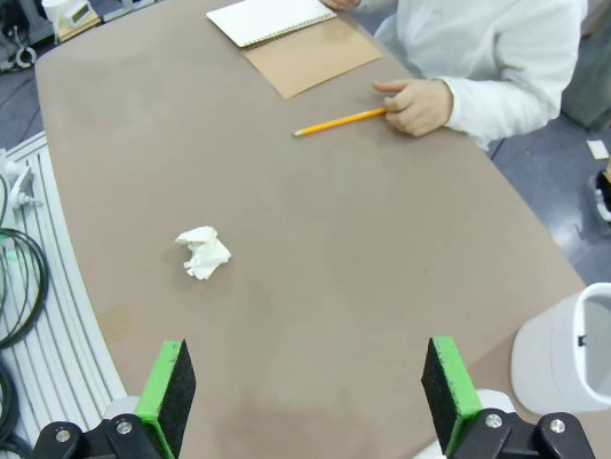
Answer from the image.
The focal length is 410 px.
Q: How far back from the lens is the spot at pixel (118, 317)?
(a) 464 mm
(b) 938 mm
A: a
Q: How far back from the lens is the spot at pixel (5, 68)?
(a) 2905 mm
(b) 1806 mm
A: b
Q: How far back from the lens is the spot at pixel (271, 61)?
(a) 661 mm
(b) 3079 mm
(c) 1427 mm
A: a
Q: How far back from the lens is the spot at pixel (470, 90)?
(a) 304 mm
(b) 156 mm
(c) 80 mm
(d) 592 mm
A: d
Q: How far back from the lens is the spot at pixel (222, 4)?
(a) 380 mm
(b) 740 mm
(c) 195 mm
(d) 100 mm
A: b
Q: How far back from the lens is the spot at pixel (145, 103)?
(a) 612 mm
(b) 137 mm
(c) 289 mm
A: a
